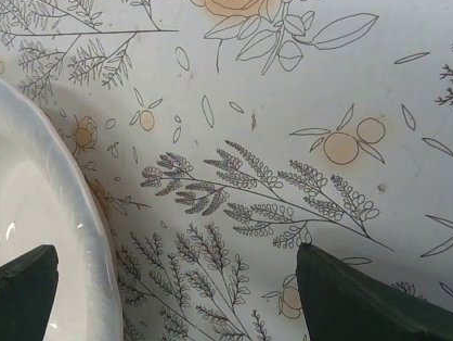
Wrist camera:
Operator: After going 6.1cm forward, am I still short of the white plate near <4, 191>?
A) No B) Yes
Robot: B) Yes
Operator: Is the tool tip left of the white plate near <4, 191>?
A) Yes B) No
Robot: B) No
